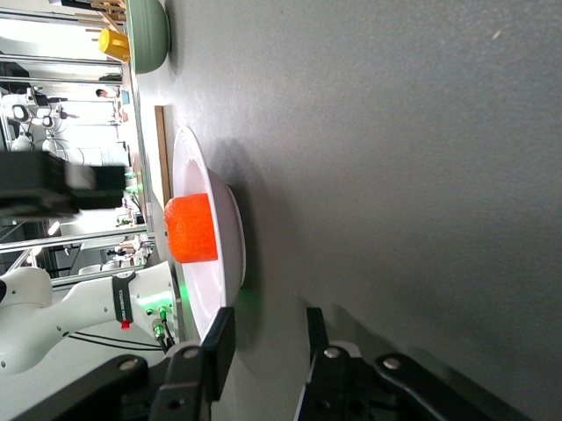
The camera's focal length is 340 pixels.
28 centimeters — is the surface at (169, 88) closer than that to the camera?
No.
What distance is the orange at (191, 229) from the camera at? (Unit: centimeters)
Looks like 29.4 centimeters.
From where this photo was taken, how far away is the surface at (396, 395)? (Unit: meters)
Somewhere near 0.099 meters.
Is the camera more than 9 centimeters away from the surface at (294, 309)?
Yes.
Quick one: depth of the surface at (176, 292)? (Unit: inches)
Depth: 33.3 inches.
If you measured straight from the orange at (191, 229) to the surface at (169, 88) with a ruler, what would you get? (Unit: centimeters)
Estimated: 40.3 centimeters.
